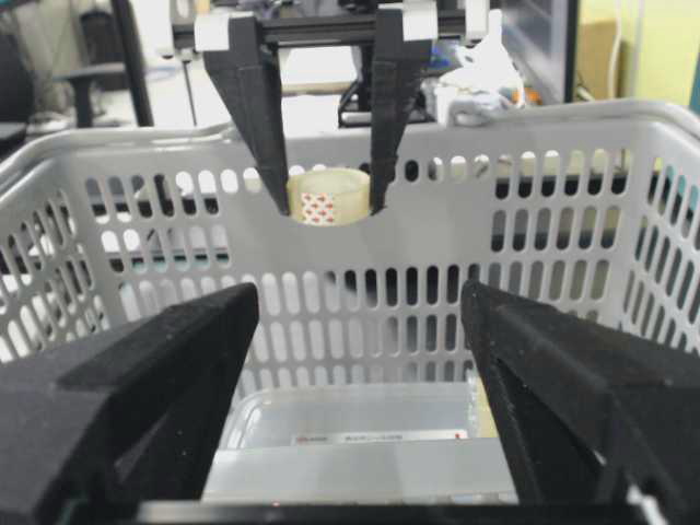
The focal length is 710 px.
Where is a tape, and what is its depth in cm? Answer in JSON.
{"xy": [329, 207], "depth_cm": 26.9}
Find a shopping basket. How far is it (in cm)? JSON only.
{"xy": [547, 143], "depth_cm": 36.9}
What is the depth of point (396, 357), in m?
0.431
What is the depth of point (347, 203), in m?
0.270
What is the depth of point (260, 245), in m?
0.394
